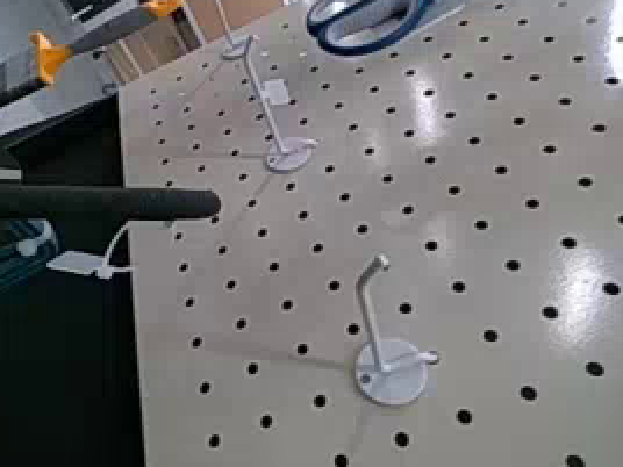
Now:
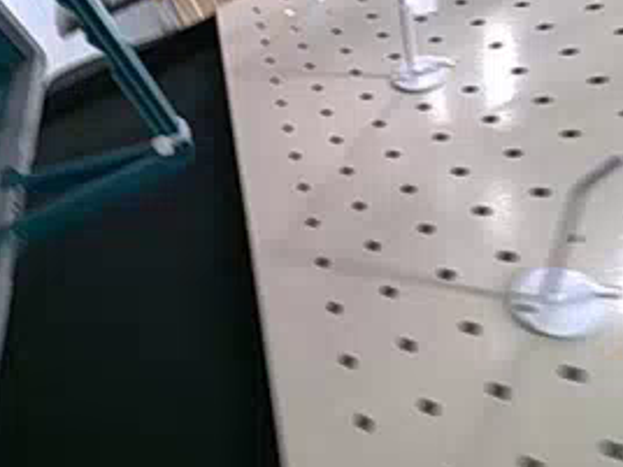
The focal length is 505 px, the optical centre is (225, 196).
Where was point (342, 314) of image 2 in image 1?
[212, 394]
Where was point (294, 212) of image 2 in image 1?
[174, 293]
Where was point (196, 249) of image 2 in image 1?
[89, 332]
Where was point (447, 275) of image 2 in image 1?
[303, 349]
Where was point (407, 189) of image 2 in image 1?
[273, 266]
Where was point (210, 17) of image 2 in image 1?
[113, 96]
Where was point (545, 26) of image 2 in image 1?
[392, 110]
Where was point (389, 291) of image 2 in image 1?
[253, 368]
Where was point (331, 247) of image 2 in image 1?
[205, 327]
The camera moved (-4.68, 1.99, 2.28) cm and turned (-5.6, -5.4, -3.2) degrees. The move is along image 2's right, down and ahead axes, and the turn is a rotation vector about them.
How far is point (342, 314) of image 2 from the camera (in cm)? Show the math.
In image 1: (212, 394)
Lens distortion: small
Corrected for the turn = (212, 394) rotated by (5.6, 5.4, 3.2) degrees = (250, 339)
Shift in x = 250 - 342 = -92 px
Pixels from centre = 250 - 225 = 25 px
Depth = (focal length · move right - pixels from centre · move ahead) / shift = (505 · (-4.68) - 25 · 2.28) / (-92) = (-2363.4 - 57) / (-92) = -2420.4 / (-92) = 26.3 cm
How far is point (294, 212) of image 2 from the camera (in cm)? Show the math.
In image 1: (174, 293)
Lens distortion: small
Corrected for the turn = (174, 293) rotated by (5.6, 5.4, 3.2) degrees = (218, 241)
Shift in x = 218 - 294 = -76 px
Pixels from centre = 218 - 225 = -7 px
Depth = (focal length · move right - pixels from centre · move ahead) / shift = (505 · (-4.68) - (-7) · 2.28) / (-76) = (-2363.4 - (-15.96)) / (-76) = -2347.44 / (-76) = 30.9 cm
